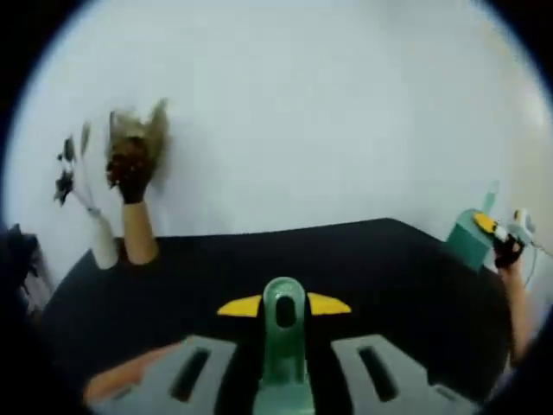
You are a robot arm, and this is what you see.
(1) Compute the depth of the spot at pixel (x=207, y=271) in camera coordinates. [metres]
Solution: It's about 0.33 metres away.
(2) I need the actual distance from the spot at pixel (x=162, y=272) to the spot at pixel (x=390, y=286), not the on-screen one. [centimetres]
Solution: That's roughly 47 centimetres.
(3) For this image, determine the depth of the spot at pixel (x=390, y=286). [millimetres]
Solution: That's 301 millimetres.
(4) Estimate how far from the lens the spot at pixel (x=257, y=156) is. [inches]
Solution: The spot at pixel (x=257, y=156) sits about 19 inches away.
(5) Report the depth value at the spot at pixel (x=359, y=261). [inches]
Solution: About 16 inches.
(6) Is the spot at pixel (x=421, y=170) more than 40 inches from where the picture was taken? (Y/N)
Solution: N
